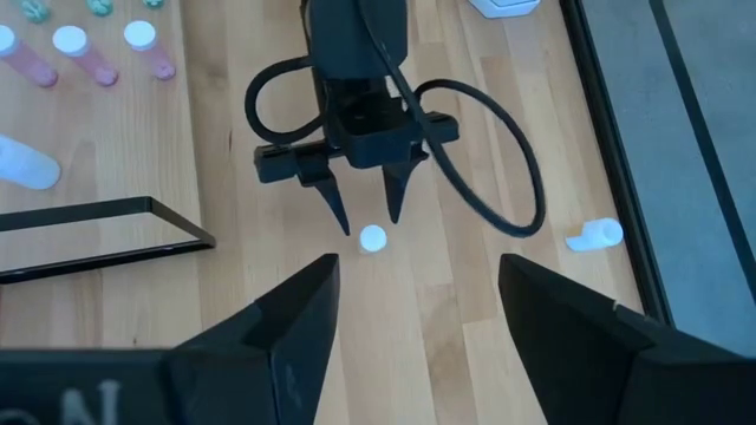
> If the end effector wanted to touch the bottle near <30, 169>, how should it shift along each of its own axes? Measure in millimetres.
316mm left / 27mm down / 226mm forward
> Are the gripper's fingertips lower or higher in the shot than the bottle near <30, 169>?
lower
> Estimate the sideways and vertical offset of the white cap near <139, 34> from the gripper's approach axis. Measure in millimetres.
228mm left / 85mm up
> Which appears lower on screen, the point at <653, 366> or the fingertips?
the point at <653, 366>
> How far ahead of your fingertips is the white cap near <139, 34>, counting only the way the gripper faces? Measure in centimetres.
approx. 28.4cm
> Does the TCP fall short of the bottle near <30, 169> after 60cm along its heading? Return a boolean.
false
